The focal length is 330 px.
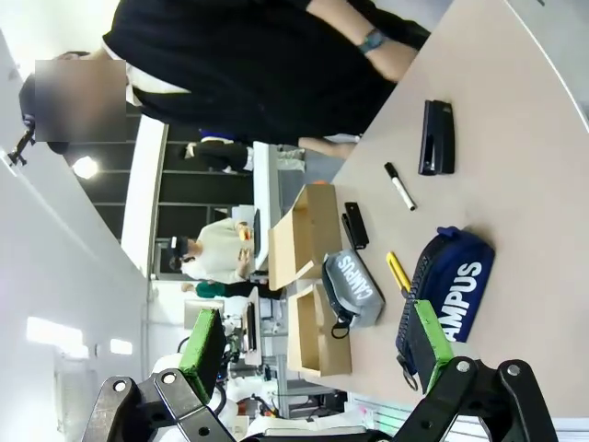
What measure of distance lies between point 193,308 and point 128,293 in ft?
5.456

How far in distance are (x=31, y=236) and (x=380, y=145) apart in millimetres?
2574

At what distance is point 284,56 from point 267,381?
8.733 ft

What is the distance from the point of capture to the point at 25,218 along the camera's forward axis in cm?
191.7

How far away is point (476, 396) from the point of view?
8.6 cm

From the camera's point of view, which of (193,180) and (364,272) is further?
(193,180)

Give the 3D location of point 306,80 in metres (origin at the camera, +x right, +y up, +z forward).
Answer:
(0.028, 0.344, 0.730)

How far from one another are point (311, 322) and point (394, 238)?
47.6cm

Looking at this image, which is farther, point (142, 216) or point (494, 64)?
point (142, 216)

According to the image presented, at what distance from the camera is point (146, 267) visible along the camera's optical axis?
609.9cm

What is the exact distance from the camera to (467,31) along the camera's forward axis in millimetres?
398

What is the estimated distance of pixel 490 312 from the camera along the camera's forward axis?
1.257 feet

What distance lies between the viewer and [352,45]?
0.688 metres

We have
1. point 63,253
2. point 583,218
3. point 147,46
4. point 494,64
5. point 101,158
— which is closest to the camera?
point 583,218

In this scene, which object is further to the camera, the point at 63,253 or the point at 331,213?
the point at 63,253

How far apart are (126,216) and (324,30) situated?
6609 millimetres

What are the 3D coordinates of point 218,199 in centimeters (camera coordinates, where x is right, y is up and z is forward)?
(-161.6, 61.3, 696.1)

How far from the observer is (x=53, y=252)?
2394 millimetres

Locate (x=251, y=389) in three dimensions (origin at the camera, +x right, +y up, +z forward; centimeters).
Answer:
(-37.8, -140.5, 269.0)

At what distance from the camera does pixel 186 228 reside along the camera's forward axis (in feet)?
21.987

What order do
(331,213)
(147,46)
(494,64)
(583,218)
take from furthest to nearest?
(331,213) → (147,46) → (494,64) → (583,218)

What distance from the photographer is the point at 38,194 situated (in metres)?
2.121

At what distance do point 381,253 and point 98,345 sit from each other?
3766 millimetres
